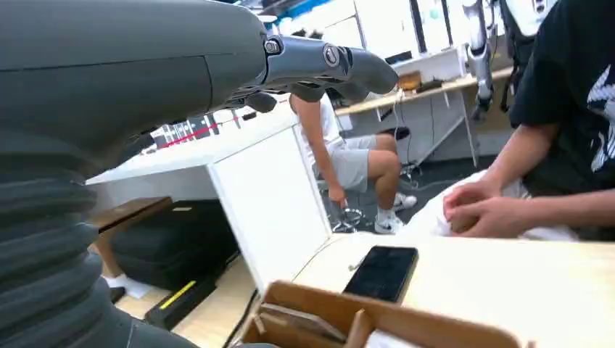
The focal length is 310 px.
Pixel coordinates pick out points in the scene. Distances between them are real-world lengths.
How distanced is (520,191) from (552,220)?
0.225m

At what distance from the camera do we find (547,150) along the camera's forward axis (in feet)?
1.968

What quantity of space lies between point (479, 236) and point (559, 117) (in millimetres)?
297

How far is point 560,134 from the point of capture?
1.927ft

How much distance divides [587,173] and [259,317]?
1.975 ft

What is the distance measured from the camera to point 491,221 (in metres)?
0.463

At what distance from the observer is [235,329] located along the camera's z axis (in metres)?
0.421

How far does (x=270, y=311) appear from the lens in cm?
25.4

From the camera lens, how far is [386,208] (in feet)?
5.721

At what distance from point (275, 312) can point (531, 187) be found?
0.620 meters

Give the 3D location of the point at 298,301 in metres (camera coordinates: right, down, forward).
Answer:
(-0.011, 0.103, 0.252)

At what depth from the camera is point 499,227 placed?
1.502 ft

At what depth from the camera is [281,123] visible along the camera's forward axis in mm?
507

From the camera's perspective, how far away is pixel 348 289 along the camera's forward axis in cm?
40.4

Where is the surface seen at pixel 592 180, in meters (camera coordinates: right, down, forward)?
(0.480, 0.009, 0.525)

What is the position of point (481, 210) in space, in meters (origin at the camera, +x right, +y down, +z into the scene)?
(0.261, 0.054, 0.477)
